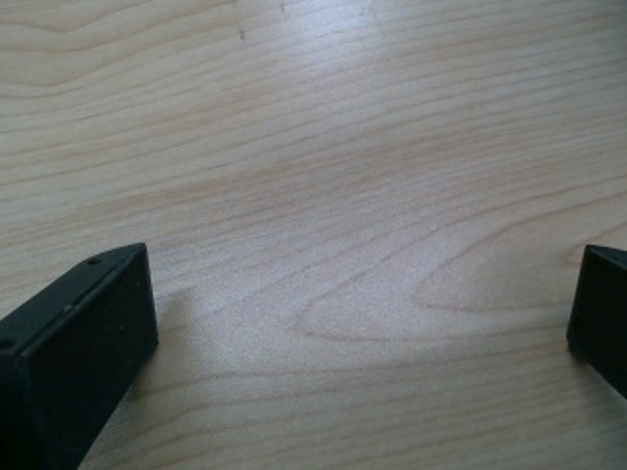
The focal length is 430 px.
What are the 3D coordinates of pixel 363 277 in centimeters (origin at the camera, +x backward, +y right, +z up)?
(-10.4, 1.2, -1.0)

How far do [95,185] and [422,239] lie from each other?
89mm

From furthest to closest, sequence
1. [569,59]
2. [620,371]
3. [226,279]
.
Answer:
1. [569,59]
2. [226,279]
3. [620,371]

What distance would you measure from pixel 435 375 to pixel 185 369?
0.183 feet

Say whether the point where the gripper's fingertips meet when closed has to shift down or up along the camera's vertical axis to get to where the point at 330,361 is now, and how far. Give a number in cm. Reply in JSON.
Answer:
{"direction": "down", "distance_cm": 2.1}

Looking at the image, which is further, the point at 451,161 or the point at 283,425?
the point at 451,161

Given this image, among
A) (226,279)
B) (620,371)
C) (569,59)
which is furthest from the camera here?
(569,59)

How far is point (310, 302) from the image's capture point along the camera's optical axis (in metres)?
0.10

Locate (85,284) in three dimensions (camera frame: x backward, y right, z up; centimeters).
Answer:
(-6.9, -3.7, -0.8)

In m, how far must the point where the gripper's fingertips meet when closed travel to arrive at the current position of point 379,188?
0.02

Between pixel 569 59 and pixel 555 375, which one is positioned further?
pixel 569 59

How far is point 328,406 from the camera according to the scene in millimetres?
91

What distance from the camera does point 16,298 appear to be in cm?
10.3

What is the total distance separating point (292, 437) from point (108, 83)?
0.12 m

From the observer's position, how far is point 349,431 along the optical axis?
89 mm

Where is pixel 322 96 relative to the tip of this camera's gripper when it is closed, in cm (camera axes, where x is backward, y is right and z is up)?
(-1.5, -0.9, 4.9)

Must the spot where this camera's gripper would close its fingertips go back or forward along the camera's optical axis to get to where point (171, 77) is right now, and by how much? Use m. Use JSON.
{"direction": "forward", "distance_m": 0.020}

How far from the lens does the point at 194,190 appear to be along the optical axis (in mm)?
115

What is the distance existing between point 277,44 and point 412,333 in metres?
0.10

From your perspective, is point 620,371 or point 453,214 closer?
point 620,371

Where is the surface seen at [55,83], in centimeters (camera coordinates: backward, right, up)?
(-13.3, -8.0, 4.7)

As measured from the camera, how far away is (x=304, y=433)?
89mm

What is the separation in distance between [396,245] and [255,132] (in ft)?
0.17

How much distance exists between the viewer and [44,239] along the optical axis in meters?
0.11

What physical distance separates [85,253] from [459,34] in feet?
0.43

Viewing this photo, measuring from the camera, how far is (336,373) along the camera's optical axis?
9.4 cm

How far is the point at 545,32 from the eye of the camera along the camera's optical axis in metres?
0.14
